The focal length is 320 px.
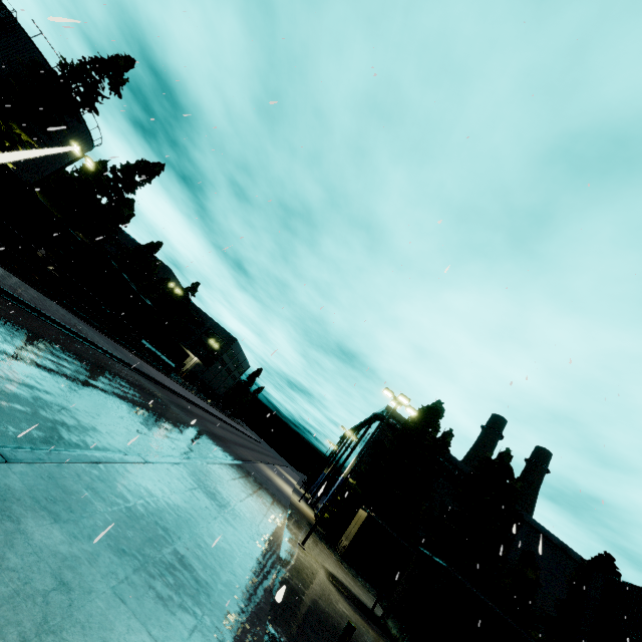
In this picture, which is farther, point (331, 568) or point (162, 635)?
point (331, 568)

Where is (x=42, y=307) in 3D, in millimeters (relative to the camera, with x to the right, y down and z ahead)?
(-15704, -764, 18109)

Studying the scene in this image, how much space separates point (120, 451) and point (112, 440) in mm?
544

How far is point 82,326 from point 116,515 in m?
22.6

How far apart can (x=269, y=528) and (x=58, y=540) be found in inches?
466

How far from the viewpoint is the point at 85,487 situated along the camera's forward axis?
6043 mm

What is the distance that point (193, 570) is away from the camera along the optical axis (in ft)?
21.1

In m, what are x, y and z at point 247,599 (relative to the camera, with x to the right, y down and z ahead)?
(-1.63, 6.17, 7.11)

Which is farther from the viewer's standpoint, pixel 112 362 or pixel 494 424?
pixel 494 424

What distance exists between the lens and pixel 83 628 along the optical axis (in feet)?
11.8

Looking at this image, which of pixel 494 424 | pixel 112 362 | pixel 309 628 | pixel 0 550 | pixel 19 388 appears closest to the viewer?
pixel 0 550

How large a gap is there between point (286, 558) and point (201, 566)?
26.7 feet

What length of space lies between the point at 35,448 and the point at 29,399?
2.51 m

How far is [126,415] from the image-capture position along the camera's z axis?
13.5 m

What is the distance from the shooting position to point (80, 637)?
349cm

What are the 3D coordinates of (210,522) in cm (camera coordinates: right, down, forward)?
(-325, 590, 942)

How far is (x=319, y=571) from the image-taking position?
50.9 ft

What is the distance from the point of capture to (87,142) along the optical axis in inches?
1379

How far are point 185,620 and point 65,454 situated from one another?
3.86 meters

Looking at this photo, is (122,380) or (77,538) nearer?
(77,538)

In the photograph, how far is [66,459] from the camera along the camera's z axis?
6.29 m

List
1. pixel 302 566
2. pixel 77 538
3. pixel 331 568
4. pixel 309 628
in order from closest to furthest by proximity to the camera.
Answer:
pixel 77 538 < pixel 309 628 < pixel 302 566 < pixel 331 568

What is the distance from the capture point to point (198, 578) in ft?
20.7
